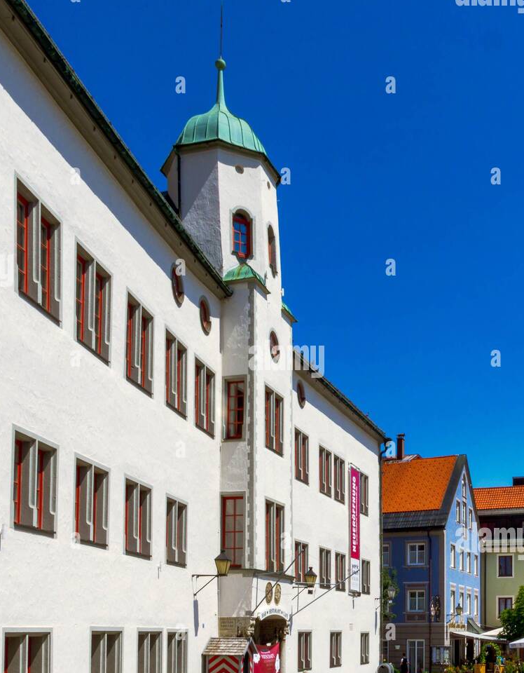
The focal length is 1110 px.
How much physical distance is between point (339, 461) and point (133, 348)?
70.6 feet

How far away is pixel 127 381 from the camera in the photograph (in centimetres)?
2242

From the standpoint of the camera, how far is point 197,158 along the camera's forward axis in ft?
106

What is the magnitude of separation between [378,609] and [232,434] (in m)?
21.8

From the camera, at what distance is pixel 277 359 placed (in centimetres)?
3244

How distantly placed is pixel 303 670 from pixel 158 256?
17288mm

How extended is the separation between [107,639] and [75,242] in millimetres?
7462

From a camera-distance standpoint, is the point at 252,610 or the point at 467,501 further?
the point at 467,501

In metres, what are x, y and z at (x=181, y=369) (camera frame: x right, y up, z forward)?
(-1.93, -0.79, 26.70)

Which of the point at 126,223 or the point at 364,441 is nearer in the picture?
the point at 126,223

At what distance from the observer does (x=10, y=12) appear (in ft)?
55.6

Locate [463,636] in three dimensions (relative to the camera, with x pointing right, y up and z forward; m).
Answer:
(11.69, -17.37, 63.16)

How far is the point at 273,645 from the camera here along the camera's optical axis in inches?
1179

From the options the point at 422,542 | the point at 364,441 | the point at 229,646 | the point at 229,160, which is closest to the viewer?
the point at 229,646

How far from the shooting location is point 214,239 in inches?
1226

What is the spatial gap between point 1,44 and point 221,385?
46.6ft

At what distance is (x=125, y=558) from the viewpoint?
2161 cm

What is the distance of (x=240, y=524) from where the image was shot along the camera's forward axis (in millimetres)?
29103

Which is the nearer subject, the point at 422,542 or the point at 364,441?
the point at 364,441

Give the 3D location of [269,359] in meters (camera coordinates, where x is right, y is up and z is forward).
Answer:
(0.21, -0.64, 31.23)

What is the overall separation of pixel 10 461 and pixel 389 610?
50.3 meters

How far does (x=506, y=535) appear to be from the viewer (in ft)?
256

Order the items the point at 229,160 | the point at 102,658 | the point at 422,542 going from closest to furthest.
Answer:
the point at 102,658 < the point at 229,160 < the point at 422,542
